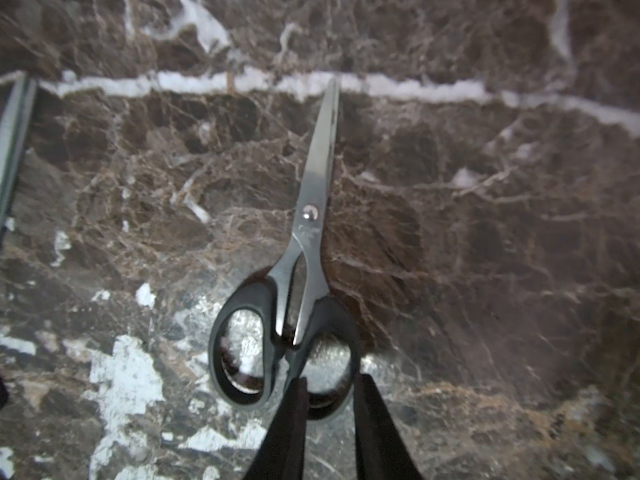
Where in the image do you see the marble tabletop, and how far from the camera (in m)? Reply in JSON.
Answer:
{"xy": [525, 249], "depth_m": 0.093}

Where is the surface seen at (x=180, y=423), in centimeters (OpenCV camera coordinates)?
(-6.3, 7.7, 12.3)

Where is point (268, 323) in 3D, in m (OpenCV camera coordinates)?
(-0.020, 0.030, 0.106)

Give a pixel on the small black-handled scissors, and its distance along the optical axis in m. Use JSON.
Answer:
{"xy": [312, 216], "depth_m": 0.096}

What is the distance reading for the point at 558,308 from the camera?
0.096 metres

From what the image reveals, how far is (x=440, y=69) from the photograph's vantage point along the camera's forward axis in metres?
0.083

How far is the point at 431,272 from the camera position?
0.319 feet

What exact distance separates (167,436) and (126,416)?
0.020 m

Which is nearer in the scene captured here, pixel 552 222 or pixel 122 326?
pixel 552 222

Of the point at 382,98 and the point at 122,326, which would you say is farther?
the point at 122,326

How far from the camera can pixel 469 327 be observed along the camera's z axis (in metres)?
0.101

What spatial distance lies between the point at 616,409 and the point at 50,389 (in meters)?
0.240

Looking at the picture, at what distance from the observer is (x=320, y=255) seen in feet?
0.326

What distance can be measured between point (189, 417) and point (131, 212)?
87 millimetres

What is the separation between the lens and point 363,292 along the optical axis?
0.332ft

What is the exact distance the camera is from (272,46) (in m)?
0.085

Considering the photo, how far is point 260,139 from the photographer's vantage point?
0.302 ft

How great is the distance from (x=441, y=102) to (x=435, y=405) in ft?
0.352
